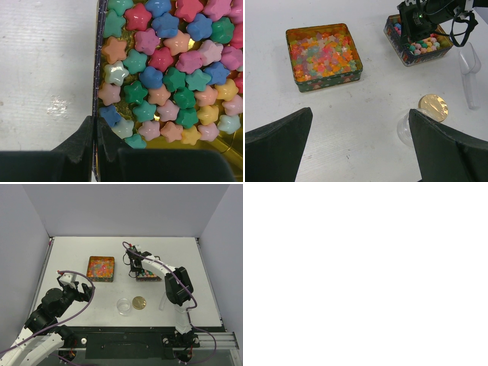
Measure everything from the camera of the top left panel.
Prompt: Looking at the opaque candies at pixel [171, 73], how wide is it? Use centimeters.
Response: approximately 2.2 cm

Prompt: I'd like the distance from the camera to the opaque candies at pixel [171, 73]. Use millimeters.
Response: approximately 167 mm

